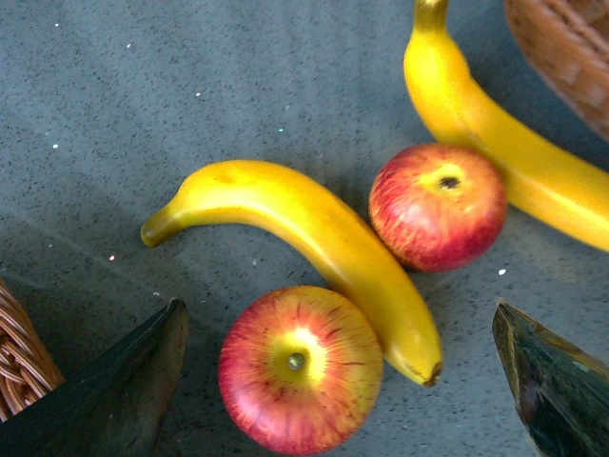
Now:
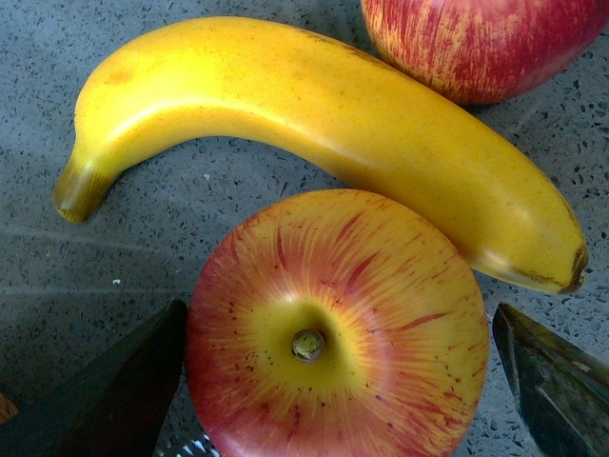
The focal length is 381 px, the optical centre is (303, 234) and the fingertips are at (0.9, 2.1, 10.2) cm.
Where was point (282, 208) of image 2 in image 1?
[302, 291]
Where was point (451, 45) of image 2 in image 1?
[405, 241]
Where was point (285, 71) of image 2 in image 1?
[321, 217]
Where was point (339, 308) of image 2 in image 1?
[318, 346]
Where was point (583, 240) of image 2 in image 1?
[442, 360]
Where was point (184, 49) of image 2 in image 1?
[269, 181]
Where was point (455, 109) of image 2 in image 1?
[399, 271]
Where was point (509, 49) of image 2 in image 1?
[430, 253]
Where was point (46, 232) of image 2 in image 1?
[116, 242]
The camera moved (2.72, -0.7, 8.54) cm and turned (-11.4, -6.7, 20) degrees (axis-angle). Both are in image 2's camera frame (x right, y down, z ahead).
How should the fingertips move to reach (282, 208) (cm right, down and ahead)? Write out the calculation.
In image 1: (302, 291)
Lens distortion: small
Without the rotation = (302, 291) rotated by (11.4, 6.7, -20) degrees = (352, 206)
Disparity in x = 352 - 282 = 70 px
Pixels from centre = 352 - 303 = 49 px
Depth = (focal length * move right - pixels from centre * move ahead) / disparity = (381 * 2.72 - 49 * 8.54) / 70 = (1036.32 - 418.46) / 70 = 617.86 / 70 = 8.8 cm
Right of the camera = (x - centre x) * depth / focal length = (282 - 303) * 8.8 / 381 = -0.5 cm
Down from the camera = (y - centre y) * depth / focal length = (208 - 234) * 8.8 / 381 = -0.6 cm
From the fingertips = (right, down, depth) - fingertips = (-0.5, -0.6, 8.8) - (0.9, 2.1, 10.2) = (-1.4, -2.7, -1.4) cm
Would the fingertips close on that exact spot? no
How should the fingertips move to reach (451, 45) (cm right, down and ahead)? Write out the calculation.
In image 1: (405, 241)
Lens distortion: small
Without the rotation = (405, 241) rotated by (11.4, 6.7, -20) degrees = (439, 119)
Disparity in y = 119 - 45 = 74 px
Pixels from centre = 119 - 234 = -115 px
Depth = (focal length * move down - pixels from centre * move ahead) / disparity = (381 * (-0.7) - (-115) * 8.54) / 74 = (-266.7 - (-982.1)) / 74 = 715.4 / 74 = 9.7 cm
Right of the camera = (x - centre x) * depth / focal length = (451 - 303) * 9.7 / 381 = 3.8 cm
Down from the camera = (y - centre y) * depth / focal length = (45 - 234) * 9.7 / 381 = -4.8 cm
From the fingertips = (right, down, depth) - fingertips = (3.8, -4.8, 9.7) - (0.9, 2.1, 10.2) = (2.9, -6.9, -0.5) cm
Would the fingertips close on that exact spot? no
